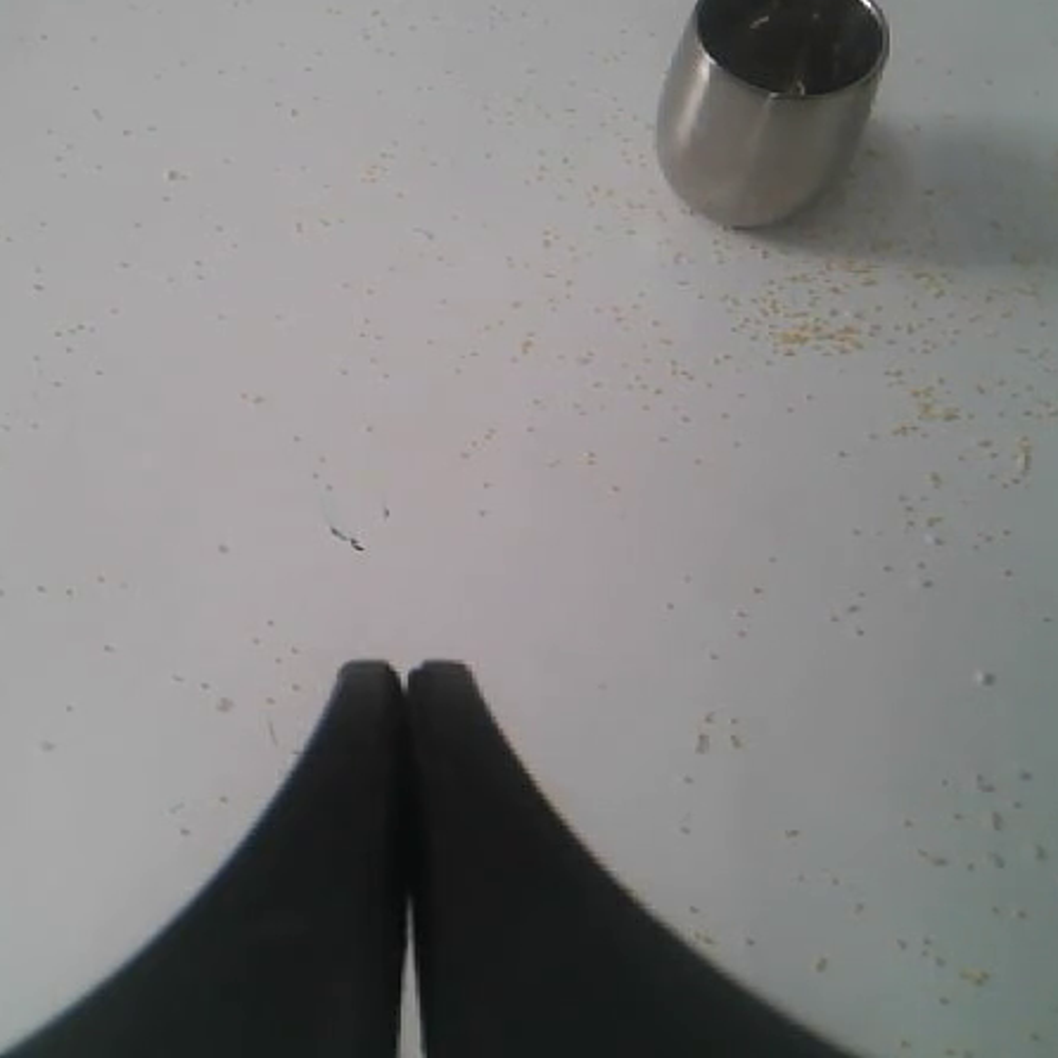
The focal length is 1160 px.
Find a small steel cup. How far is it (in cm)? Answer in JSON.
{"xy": [807, 39], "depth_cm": 43.6}
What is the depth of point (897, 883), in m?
0.34
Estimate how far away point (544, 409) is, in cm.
42.4
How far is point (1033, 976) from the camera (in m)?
0.33
